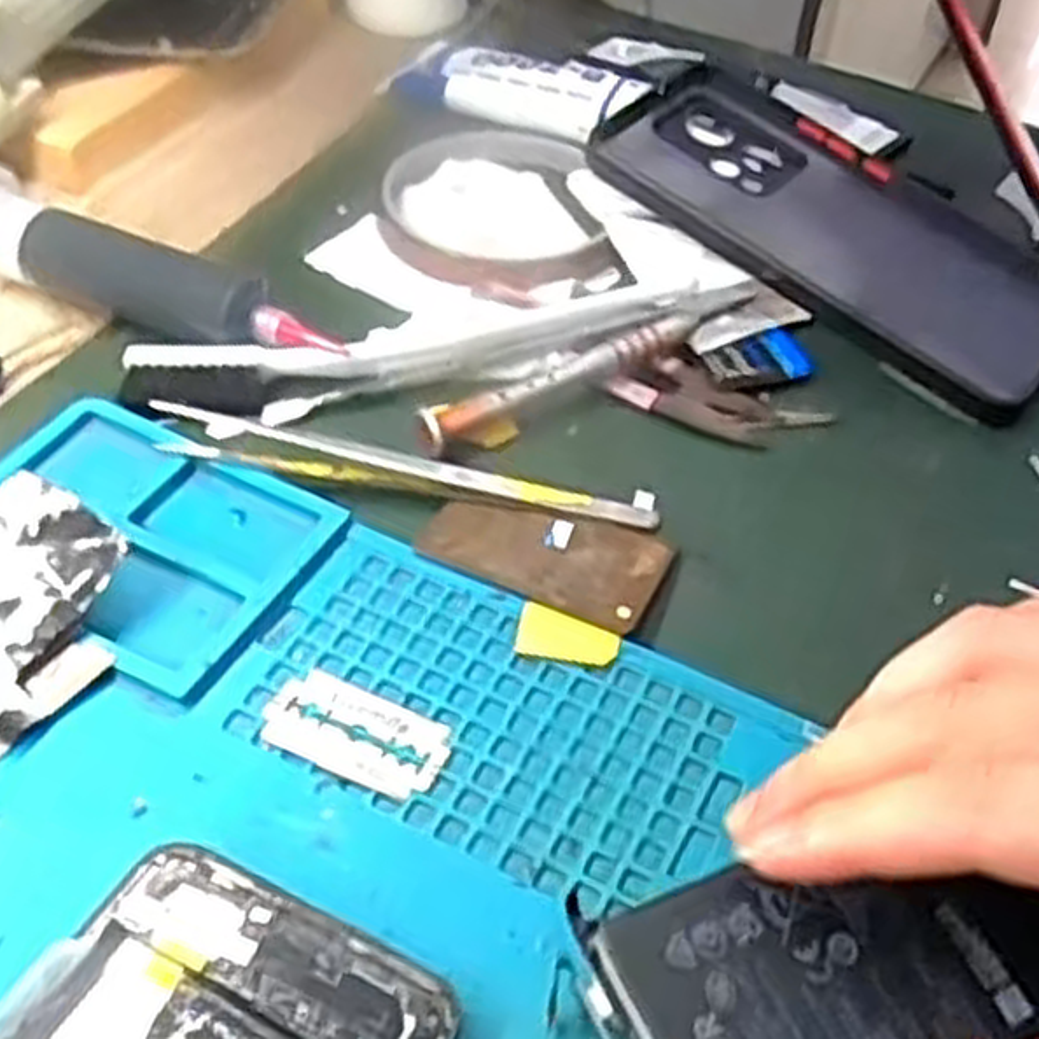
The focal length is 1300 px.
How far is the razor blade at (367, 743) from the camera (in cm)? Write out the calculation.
Edge pixels: (271, 698), (439, 774)
Actual size ≈ 4.2 cm
Apparent size = √((439 − 271)² + (774 − 698)²) = 184 px
Depth = focal length × actual size ÷ apparent size = 1300 × 4.2 ÷ 184 = 29.7 cm
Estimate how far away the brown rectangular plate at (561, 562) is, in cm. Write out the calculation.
Edge pixels: (440, 508), (658, 593)
Actual size ≈ 6.1 cm
Apparent size = √((658 − 440)² + (593 − 508)²) = 234 px
Depth = focal length × actual size ÷ apparent size = 1300 × 6.1 ÷ 234 = 33.9 cm
